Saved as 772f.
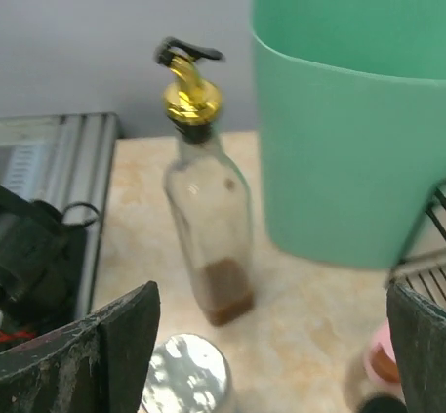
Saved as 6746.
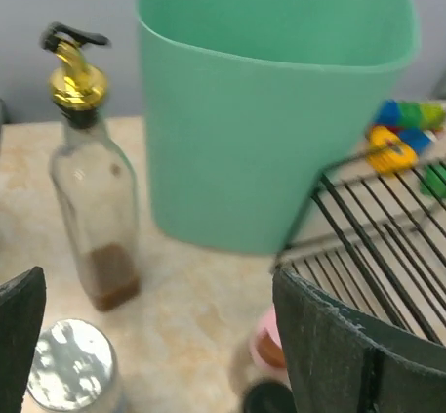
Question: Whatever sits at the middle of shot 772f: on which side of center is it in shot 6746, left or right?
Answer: left

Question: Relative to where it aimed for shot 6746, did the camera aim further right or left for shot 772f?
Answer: left

